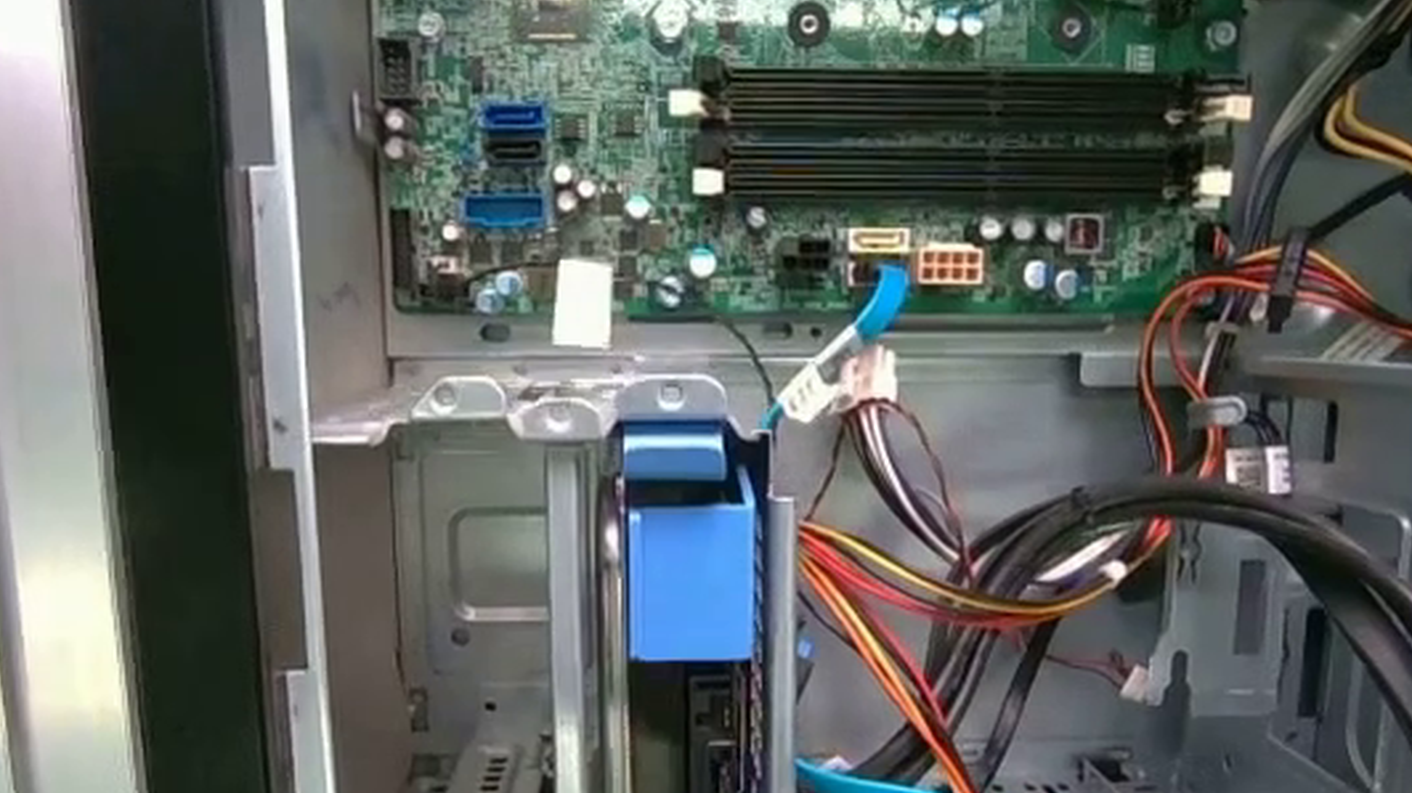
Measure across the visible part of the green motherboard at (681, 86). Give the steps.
Physical size ≈ 22.5 cm
Endpoints: (380, 86), (1195, 86)
Size in pixels = 1195 - 380 = 815 px
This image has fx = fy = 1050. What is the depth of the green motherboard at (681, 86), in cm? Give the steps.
Distance = focal length × physical size / size in pixels = 1050 × 22.5 / 815 = 29.0 cm
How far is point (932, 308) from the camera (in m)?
0.307
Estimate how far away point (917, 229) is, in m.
0.300
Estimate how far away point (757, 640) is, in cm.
18.3
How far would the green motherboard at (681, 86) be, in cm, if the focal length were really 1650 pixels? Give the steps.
Distance = focal length × physical size / size in pixels = 1650 × 22.5 / 815 = 45.6 cm
